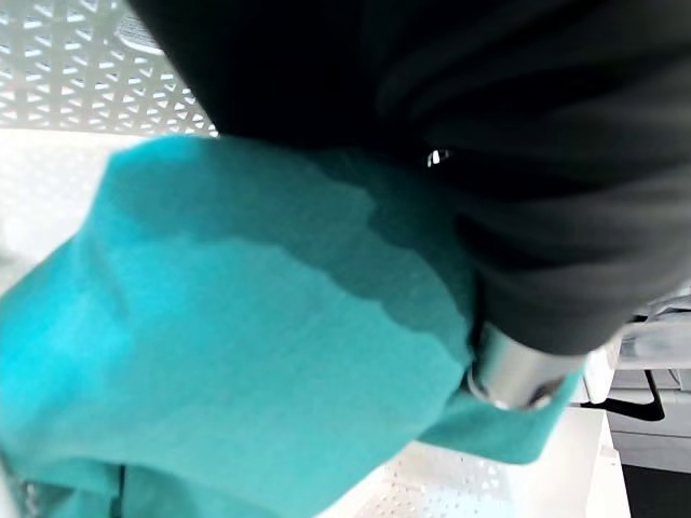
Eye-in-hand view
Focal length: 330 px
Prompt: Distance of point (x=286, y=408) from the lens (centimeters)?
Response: 7.4 centimeters

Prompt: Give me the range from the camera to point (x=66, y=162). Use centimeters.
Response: 15.6 centimeters

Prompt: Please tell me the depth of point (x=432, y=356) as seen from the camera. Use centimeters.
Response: 7.5 centimeters

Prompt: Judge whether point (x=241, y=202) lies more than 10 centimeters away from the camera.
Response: Nope

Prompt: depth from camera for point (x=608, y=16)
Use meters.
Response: 0.034 meters

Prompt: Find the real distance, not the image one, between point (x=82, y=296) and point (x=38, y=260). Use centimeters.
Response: 11.1 centimeters

